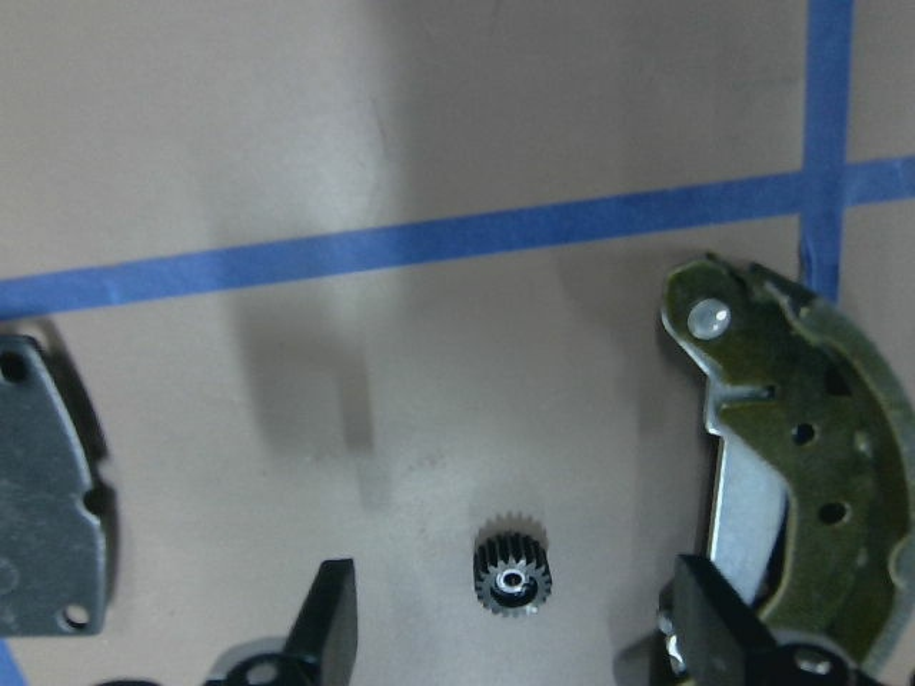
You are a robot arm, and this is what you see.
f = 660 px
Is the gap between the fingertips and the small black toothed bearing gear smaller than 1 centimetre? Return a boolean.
false
